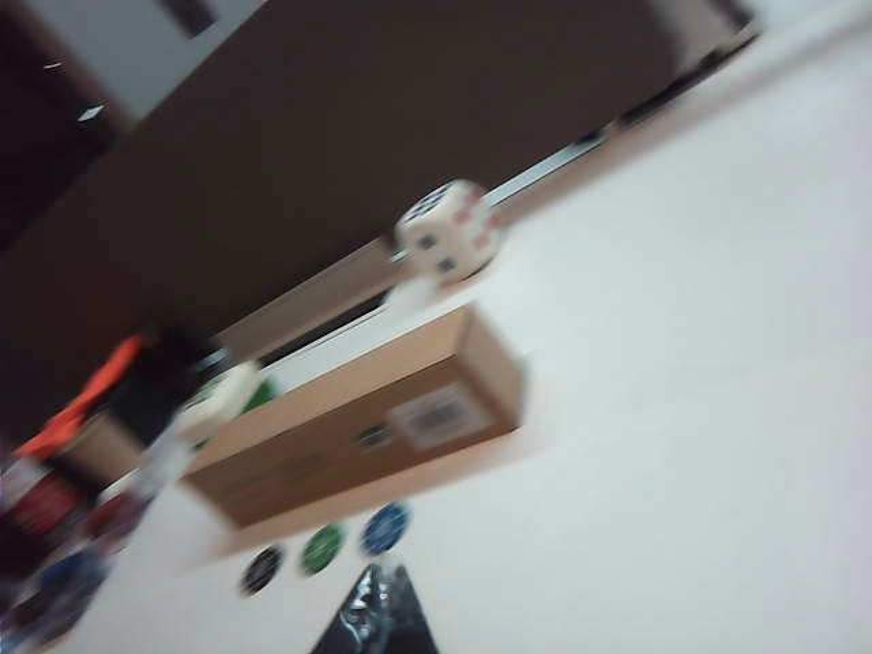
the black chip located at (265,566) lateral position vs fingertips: left 12.6 cm
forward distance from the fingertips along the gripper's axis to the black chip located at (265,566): 23.0 cm
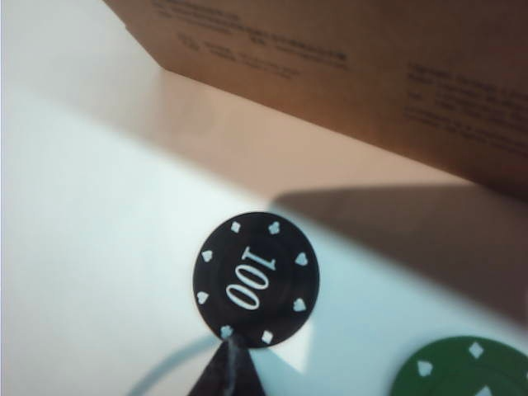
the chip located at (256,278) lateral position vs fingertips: right 0.5 cm
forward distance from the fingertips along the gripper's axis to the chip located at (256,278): 1.6 cm
